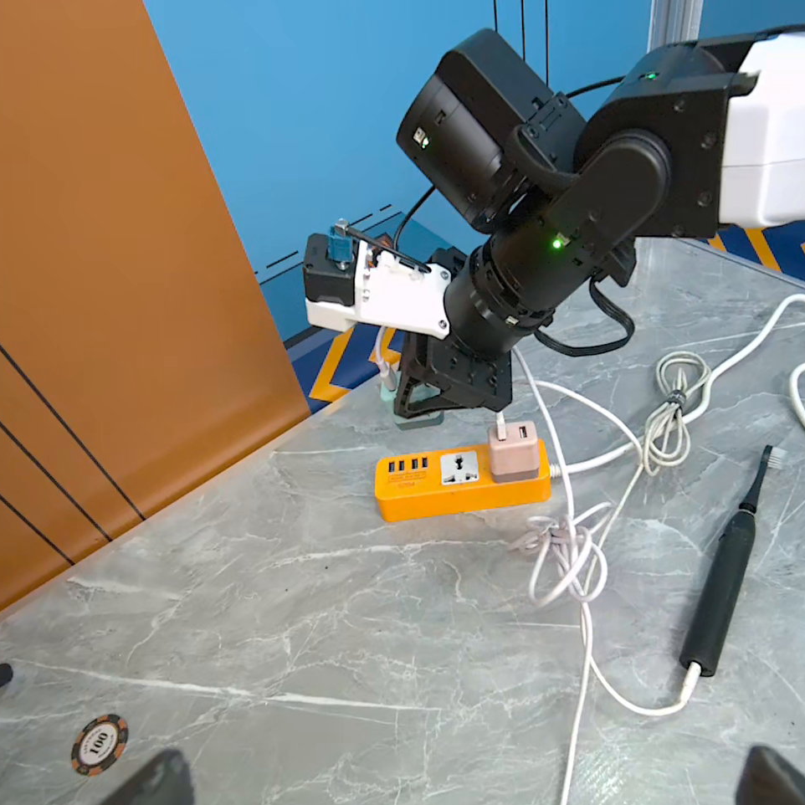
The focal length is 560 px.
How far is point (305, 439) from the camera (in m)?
0.603
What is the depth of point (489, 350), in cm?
36.8
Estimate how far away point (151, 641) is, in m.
0.469
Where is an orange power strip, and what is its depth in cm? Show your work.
Location: (427, 484)
Edges: (458, 448), (466, 511)
Size in pixels = √((466 - 458)² + (511 - 448)²) = 64 px
Physical size ≈ 5.5 cm
Distance from the camera = focal length × physical size / size in pixels = 560 × 5.5 / 64 = 48.1 cm
